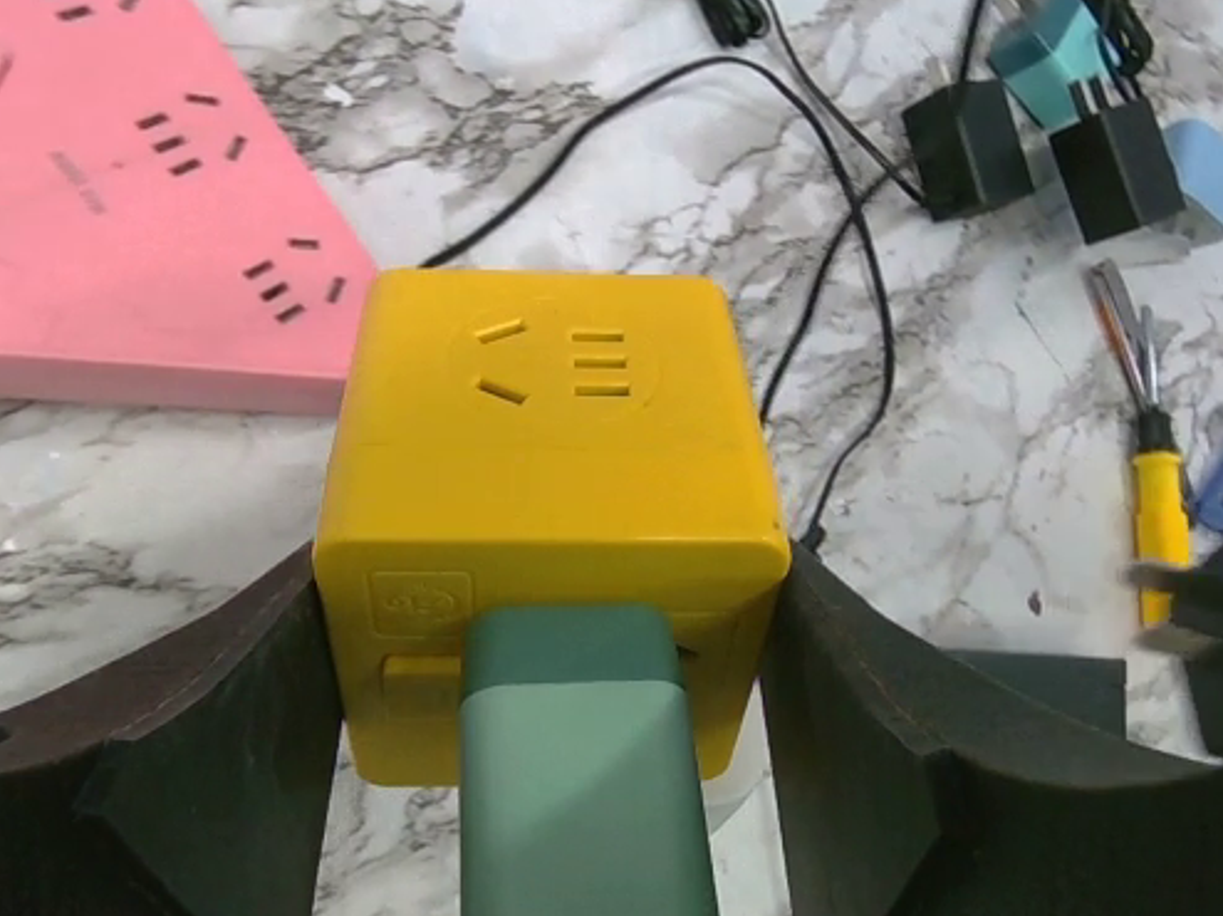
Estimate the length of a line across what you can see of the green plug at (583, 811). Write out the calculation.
Real size ≈ 2.6 cm
Edges: (462, 813), (702, 810)
Apparent size = √((702 - 462)² + (813 - 810)²) = 240 px
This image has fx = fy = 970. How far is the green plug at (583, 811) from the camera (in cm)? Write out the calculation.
Distance from the camera = focal length · real size / apparent size = 970 · 2.6 / 240 = 10.5 cm
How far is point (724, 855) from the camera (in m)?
0.311
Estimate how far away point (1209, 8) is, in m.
0.506
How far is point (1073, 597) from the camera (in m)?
0.400
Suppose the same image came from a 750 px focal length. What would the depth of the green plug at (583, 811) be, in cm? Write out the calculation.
Distance from the camera = focal length · real size / apparent size = 750 · 2.6 / 240 = 8.1 cm
